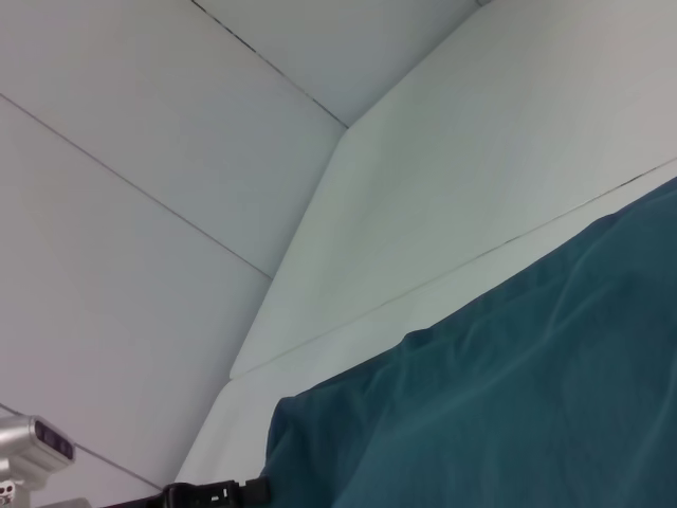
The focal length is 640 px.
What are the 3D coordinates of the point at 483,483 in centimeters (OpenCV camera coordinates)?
(8.4, 13.6, 38.8)

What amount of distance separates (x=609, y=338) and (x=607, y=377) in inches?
1.02

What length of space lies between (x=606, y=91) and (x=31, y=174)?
0.78m

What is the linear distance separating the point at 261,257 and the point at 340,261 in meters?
0.29

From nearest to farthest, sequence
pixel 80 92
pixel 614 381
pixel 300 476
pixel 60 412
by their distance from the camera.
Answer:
pixel 614 381 < pixel 300 476 < pixel 60 412 < pixel 80 92

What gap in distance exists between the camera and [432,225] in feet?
2.22

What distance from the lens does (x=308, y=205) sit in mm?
1185

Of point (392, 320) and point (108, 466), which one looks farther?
point (108, 466)

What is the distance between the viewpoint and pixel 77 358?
90.2cm

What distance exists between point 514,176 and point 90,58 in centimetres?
74.3

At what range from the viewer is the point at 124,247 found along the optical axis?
98.8 cm

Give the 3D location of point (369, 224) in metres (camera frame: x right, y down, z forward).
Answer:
(0.033, -0.042, 0.846)

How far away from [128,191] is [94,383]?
30.2 centimetres

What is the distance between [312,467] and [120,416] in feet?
1.54

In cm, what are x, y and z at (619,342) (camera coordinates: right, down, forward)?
(15.5, 4.8, 36.6)

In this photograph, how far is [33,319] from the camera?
34.91 inches

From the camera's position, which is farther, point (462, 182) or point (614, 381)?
point (462, 182)

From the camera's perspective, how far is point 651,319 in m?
0.36

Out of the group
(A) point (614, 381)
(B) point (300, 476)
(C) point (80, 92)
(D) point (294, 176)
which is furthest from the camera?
(D) point (294, 176)

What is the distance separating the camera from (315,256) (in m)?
0.97

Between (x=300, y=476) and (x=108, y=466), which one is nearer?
(x=300, y=476)

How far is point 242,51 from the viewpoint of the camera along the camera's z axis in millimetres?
1165

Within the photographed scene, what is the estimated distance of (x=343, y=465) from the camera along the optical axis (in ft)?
1.75
